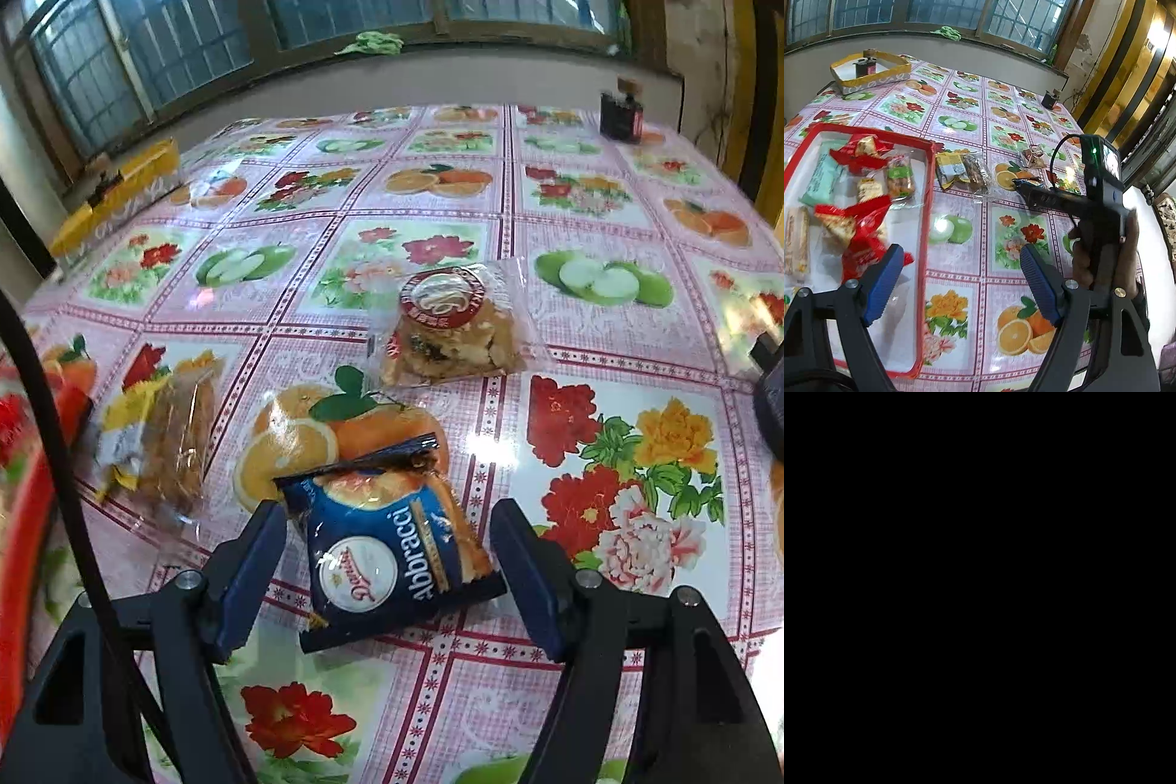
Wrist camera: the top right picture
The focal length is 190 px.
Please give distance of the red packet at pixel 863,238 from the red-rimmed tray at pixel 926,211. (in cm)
8.6 centimeters
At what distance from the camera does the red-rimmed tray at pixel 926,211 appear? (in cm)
19.4 centimeters
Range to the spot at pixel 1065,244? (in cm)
27.0 centimeters
